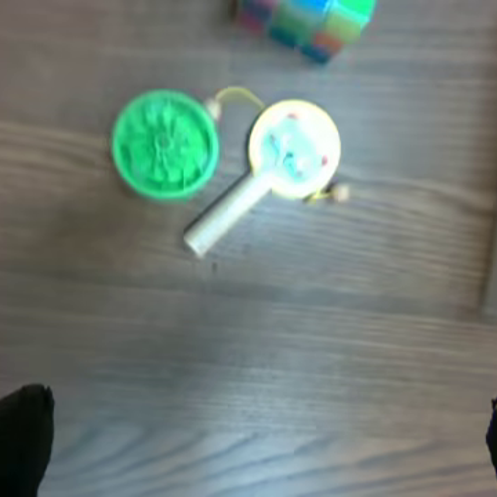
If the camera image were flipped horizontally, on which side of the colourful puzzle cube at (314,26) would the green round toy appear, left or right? right
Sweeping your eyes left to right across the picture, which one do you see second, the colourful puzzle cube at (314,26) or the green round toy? the colourful puzzle cube
